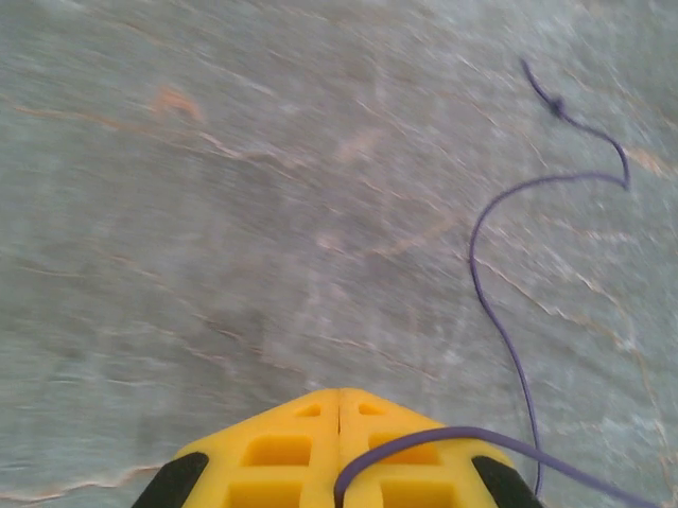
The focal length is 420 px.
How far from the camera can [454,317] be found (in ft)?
0.573

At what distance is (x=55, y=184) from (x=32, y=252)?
25 millimetres

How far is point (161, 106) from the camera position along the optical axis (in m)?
0.161

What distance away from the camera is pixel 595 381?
7.36 inches

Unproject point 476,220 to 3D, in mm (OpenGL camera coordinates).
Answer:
(62, 15, -188)

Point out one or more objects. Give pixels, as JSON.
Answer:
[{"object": "purple cable", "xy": [475, 276]}]

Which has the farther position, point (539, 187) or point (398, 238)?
point (539, 187)

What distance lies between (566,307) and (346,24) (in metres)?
0.164

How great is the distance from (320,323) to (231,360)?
3.5 centimetres

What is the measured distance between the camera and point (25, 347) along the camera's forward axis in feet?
0.433

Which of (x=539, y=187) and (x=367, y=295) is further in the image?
(x=539, y=187)

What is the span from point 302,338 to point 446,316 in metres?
0.061

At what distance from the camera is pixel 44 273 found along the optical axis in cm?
13.8

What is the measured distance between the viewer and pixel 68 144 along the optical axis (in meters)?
0.148

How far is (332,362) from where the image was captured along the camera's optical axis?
157 millimetres

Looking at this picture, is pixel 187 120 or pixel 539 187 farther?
pixel 539 187

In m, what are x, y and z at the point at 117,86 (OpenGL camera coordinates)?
(-0.085, 0.064, -0.157)

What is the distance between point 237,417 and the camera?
0.474 ft
